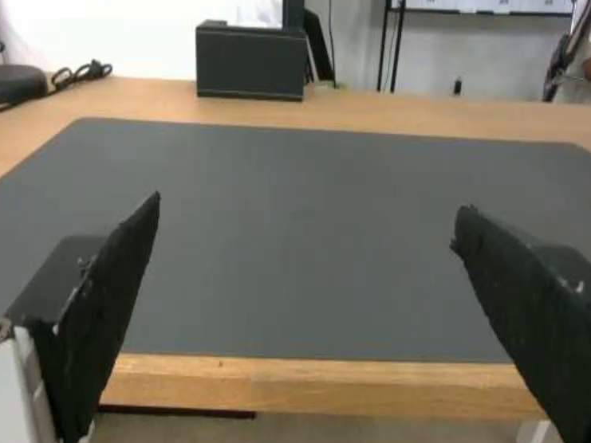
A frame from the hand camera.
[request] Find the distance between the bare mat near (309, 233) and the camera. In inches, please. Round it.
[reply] about 15 inches
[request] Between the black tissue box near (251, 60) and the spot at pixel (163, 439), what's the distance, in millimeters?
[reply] about 872 millimeters
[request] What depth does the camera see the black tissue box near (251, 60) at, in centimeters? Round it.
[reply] about 71 centimeters
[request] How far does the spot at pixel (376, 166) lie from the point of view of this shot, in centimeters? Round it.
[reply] about 52 centimeters
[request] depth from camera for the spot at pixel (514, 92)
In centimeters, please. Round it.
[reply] about 312 centimeters
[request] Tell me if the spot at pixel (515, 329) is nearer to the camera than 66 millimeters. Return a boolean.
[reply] false
